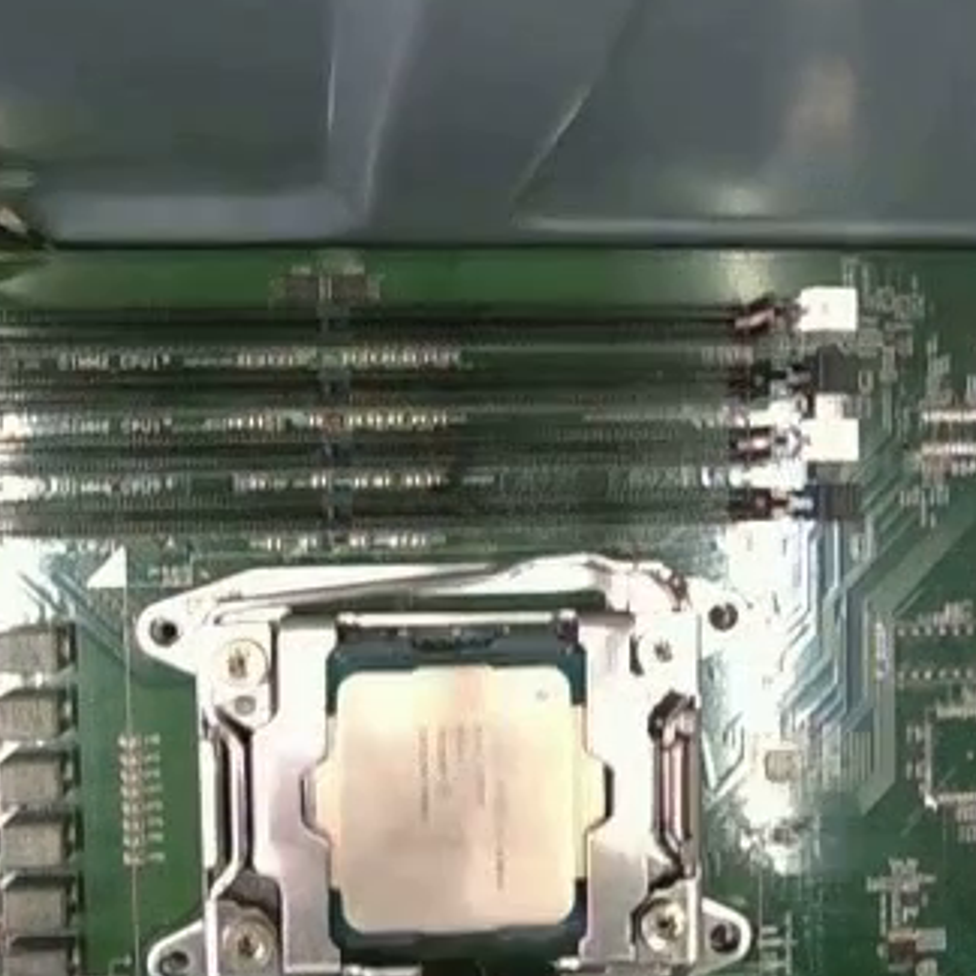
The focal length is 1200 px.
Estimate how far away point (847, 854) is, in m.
0.209
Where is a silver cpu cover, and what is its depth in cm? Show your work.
Pixel: (450, 763)
Endpoints: (203, 799), (697, 773)
Size in the image = √((697 − 203)² + (799 − 773)²) = 495 px
True size ≈ 8.2 cm
Distance = focal length × true size ÷ size in the image = 1200 × 8.2 ÷ 495 = 19.9 cm
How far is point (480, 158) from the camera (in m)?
0.159
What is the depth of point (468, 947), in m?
0.195
